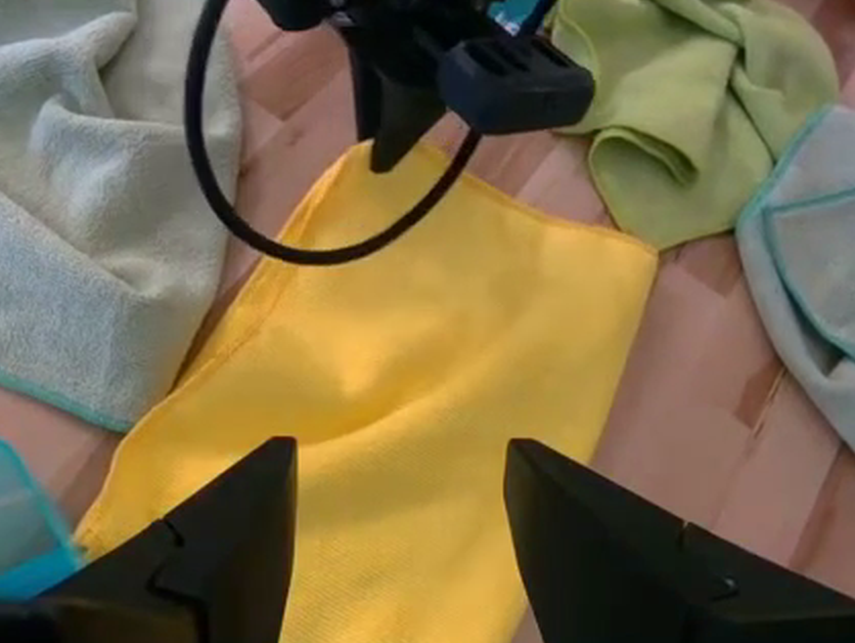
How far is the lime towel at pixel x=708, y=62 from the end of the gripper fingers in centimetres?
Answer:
About 42.2 centimeters from the lime towel at pixel x=708, y=62.
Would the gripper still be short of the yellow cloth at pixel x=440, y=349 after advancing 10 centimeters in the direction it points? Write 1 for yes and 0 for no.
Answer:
1
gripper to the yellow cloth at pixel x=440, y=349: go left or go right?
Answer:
Right for the yellow cloth at pixel x=440, y=349.
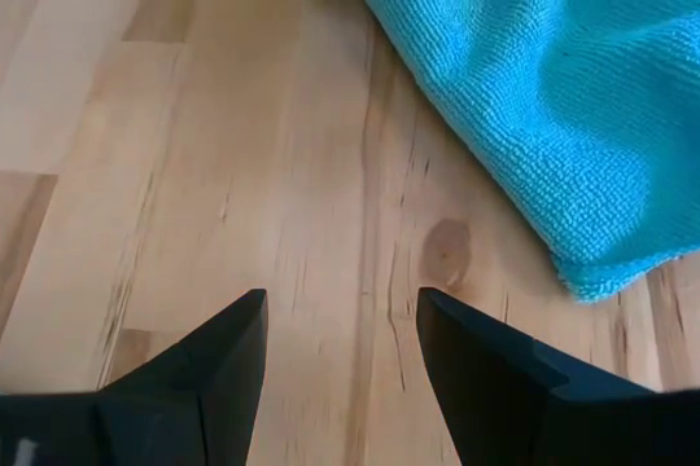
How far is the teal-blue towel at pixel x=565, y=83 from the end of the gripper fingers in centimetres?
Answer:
About 12.6 centimeters from the teal-blue towel.
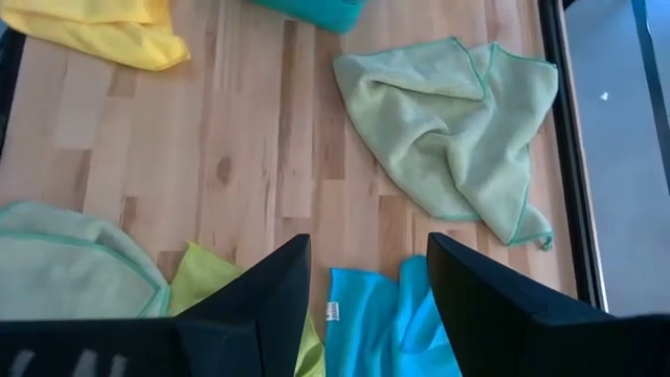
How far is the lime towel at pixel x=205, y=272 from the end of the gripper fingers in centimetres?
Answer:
About 33.1 centimeters from the lime towel at pixel x=205, y=272.
